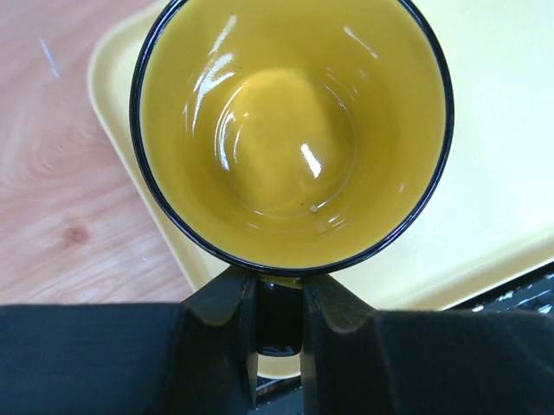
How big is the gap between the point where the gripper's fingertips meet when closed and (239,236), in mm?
42

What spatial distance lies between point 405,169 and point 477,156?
0.114m

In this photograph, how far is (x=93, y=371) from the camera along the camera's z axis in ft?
0.099

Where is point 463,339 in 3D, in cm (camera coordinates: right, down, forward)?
(1.7, 1.2, 3.2)

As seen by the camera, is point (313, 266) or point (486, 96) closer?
point (313, 266)

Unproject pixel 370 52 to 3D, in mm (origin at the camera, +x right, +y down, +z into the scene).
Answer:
(28, -51, 108)

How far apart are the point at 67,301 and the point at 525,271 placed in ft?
0.909

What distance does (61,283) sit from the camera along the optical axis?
210 mm

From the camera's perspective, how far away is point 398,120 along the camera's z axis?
11.2 centimetres

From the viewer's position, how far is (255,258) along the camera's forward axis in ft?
0.324

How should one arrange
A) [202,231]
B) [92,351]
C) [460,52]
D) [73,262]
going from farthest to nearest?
[73,262] > [460,52] > [202,231] > [92,351]

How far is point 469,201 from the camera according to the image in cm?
19.7

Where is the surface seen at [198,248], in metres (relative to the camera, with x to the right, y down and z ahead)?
(-0.050, 0.023, 0.204)

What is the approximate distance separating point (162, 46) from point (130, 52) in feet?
0.375

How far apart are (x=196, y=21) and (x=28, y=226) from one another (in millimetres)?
182

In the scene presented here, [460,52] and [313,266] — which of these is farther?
[460,52]

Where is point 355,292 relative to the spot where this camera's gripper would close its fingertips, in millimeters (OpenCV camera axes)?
(45, 31, 55)

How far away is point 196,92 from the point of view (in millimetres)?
112

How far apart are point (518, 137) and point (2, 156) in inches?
11.92

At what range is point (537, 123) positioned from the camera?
190mm

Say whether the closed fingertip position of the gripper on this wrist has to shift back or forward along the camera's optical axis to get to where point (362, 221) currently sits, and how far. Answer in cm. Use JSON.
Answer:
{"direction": "back", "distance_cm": 3.7}

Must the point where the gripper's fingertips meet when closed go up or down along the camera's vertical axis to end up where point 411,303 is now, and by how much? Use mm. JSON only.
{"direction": "down", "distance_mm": 38}

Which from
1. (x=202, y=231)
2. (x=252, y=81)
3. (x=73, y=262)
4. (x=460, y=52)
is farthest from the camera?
(x=73, y=262)

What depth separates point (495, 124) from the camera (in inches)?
7.51

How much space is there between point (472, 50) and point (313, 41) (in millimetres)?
123

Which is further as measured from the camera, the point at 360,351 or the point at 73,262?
the point at 73,262

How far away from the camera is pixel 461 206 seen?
19.7 centimetres
